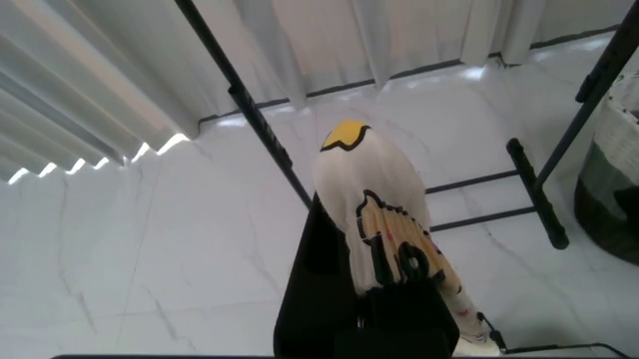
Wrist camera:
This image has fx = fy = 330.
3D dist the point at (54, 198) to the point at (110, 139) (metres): 0.48
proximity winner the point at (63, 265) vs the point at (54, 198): point at (63, 265)
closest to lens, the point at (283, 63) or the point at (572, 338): point at (572, 338)
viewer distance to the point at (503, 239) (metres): 1.04
